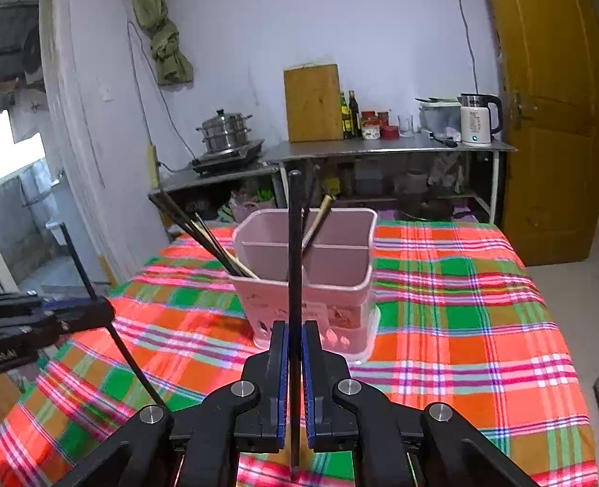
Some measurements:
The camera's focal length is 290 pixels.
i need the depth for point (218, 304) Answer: 42.5 cm
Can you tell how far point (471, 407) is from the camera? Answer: 21.2 cm
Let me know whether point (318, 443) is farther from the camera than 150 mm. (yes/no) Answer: no
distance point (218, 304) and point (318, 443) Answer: 38.6 cm
